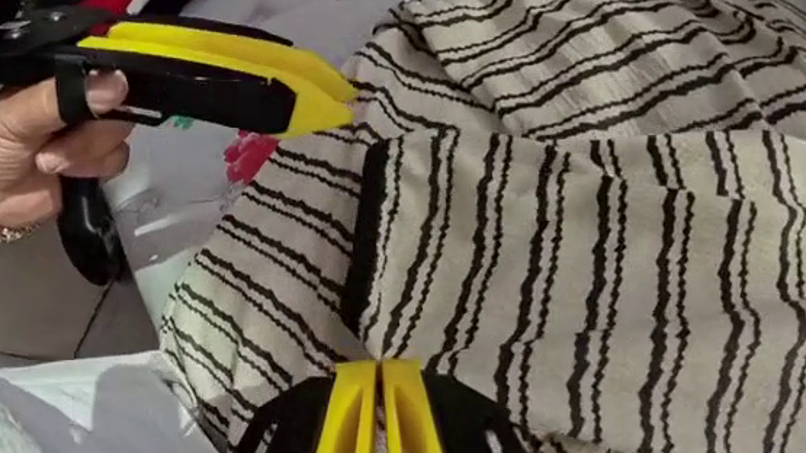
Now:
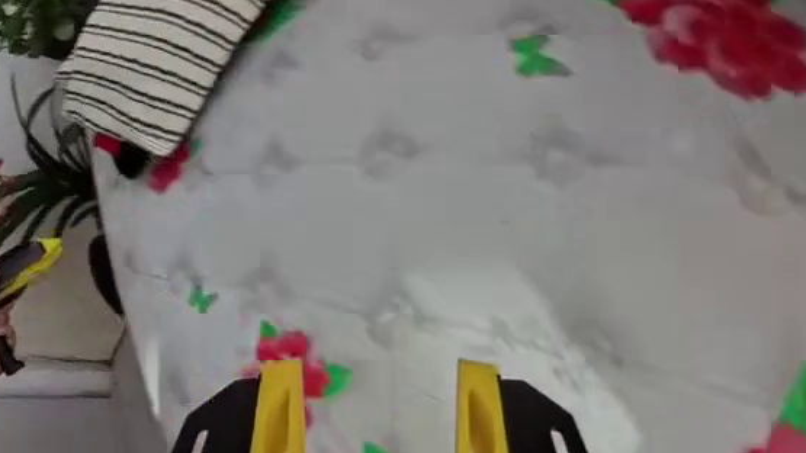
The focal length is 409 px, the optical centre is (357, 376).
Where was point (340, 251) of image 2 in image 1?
[343, 35]
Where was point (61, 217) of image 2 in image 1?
hidden
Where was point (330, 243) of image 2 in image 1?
[332, 34]
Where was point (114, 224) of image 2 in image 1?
hidden
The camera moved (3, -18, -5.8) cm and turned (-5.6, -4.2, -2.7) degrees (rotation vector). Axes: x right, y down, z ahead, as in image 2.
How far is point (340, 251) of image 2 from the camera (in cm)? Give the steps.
Match in image 1: (343, 35)
Lens distortion: too large to triangulate
Estimated depth ≈ 26.5 cm
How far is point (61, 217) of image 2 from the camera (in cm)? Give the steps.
Match in image 1: hidden, so can't triangulate
Estimated depth ≈ 91.8 cm
